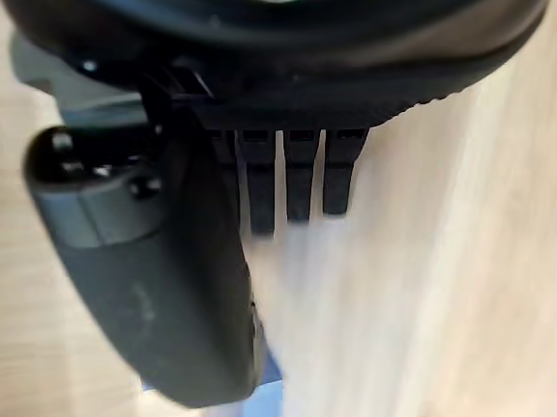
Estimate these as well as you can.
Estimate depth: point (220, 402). About 7.5 centimeters from the camera.
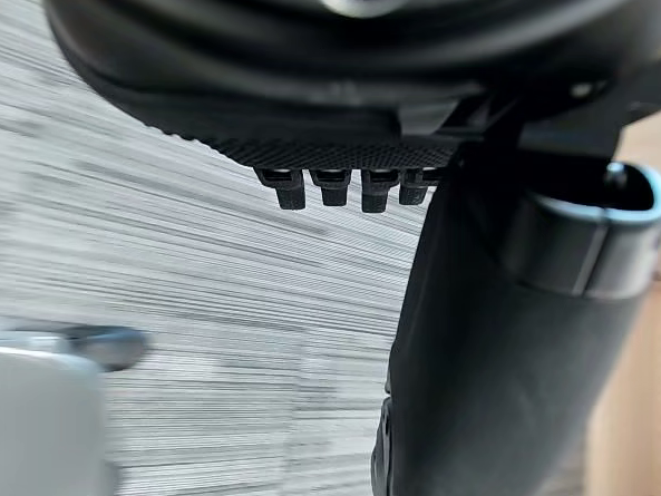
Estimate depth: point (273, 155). About 7.7 centimeters from the camera.
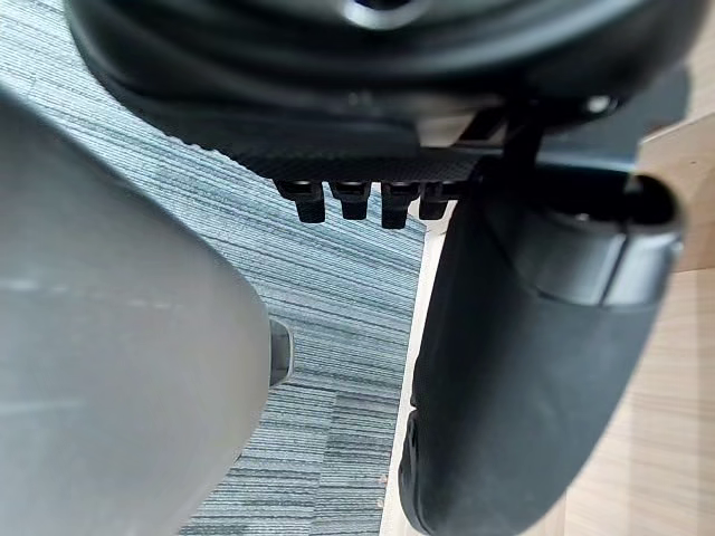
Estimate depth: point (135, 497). About 6.1 centimeters from the camera.
